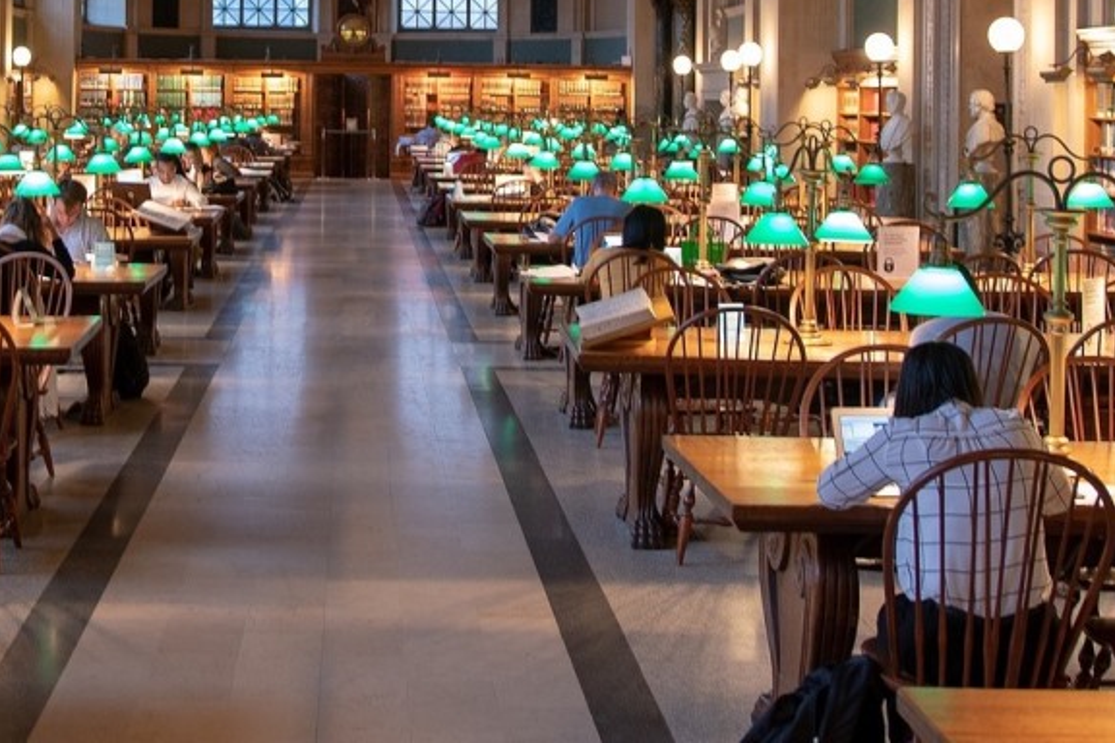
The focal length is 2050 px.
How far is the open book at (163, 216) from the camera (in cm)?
1390.6
